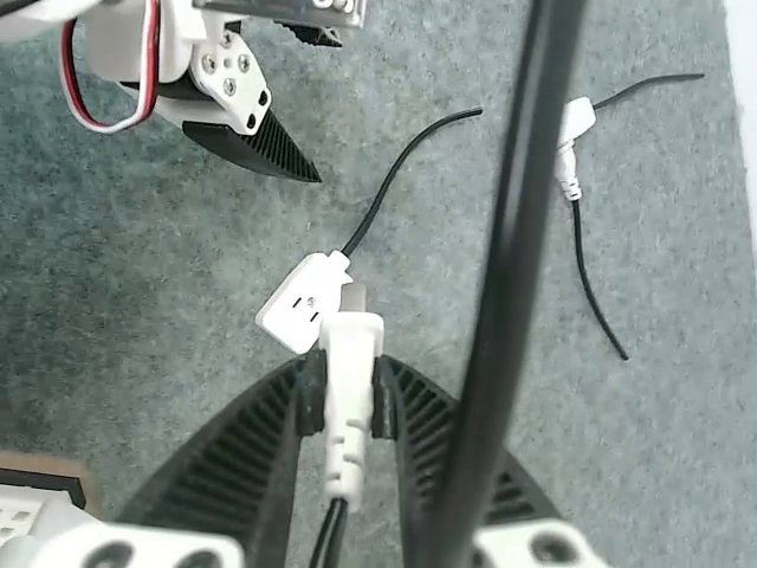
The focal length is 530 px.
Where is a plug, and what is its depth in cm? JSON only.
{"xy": [309, 295], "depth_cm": 28.0}
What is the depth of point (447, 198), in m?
0.322
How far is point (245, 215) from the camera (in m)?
0.278
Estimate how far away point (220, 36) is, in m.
0.163
